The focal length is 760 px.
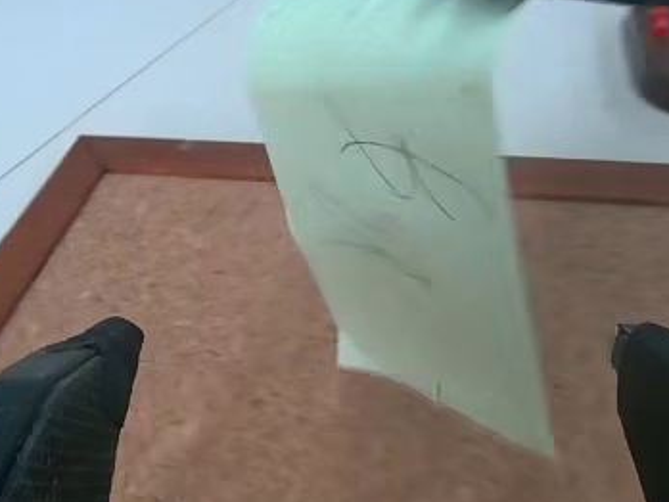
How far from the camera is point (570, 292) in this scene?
0.197m

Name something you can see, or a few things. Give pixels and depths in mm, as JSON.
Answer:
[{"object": "pale green note", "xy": [416, 188], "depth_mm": 116}]

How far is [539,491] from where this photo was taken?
0.507 feet

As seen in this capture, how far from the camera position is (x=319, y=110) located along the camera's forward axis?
0.116 m

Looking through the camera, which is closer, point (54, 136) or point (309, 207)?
point (309, 207)

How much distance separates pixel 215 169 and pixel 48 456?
18.5 cm

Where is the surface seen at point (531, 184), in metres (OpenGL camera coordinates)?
(0.059, 0.020, -0.229)

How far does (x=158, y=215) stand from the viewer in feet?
0.770

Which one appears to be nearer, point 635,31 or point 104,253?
point 104,253

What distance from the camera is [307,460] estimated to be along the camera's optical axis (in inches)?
6.45

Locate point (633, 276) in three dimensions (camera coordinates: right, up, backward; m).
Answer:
(0.078, -0.007, -0.199)

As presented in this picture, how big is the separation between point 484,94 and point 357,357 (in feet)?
0.321

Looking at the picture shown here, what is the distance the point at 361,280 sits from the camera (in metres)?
0.148

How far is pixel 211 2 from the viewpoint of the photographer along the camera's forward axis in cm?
38.2

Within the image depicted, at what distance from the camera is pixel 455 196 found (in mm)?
112

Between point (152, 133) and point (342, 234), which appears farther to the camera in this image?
point (152, 133)

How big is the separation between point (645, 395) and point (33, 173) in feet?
0.811

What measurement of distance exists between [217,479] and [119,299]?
0.221ft
